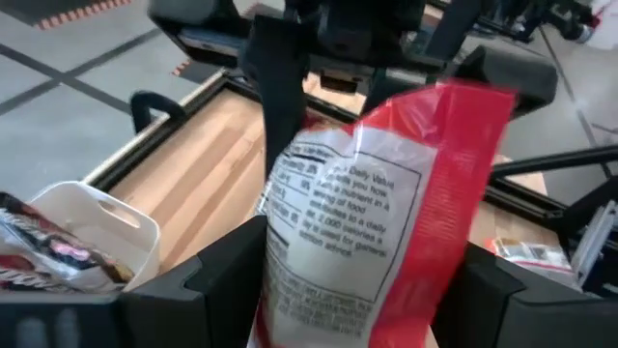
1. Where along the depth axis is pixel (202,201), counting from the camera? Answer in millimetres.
467 millimetres
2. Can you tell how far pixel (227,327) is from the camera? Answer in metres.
0.07 metres
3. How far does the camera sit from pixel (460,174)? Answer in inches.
3 inches
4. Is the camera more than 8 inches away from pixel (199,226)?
yes
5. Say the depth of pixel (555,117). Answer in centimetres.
286 centimetres
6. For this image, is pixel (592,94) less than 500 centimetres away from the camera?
yes
